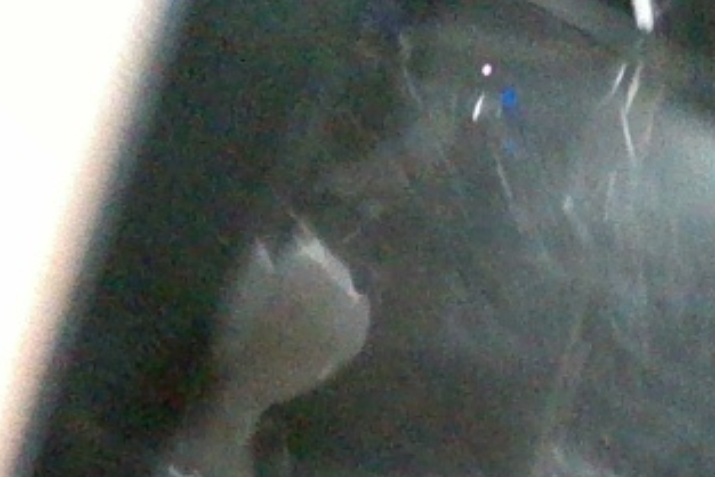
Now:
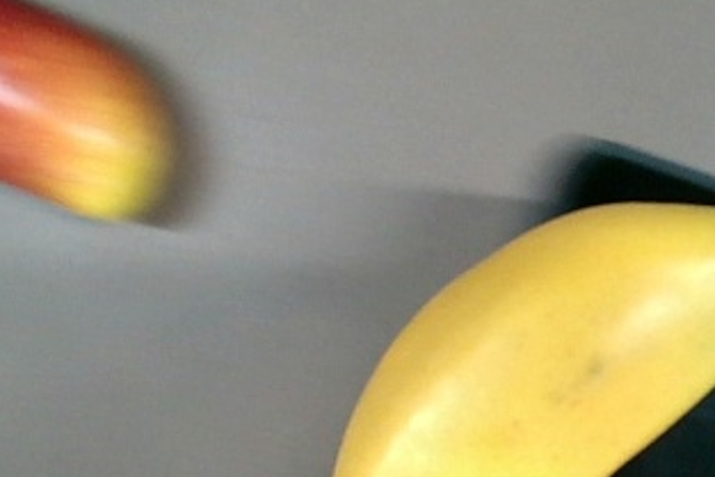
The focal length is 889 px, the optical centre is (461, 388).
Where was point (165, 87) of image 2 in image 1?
out of view
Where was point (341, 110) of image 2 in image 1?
out of view
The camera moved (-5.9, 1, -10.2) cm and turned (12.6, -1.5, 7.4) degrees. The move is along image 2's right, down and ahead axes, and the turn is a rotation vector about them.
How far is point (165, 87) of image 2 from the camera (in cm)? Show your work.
Same point in image 1: out of view, so can't triangulate
Depth by eye ≈ 34.0 cm
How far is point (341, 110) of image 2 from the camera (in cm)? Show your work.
Same point in image 1: out of view, so can't triangulate
Depth by eye ≈ 33.7 cm
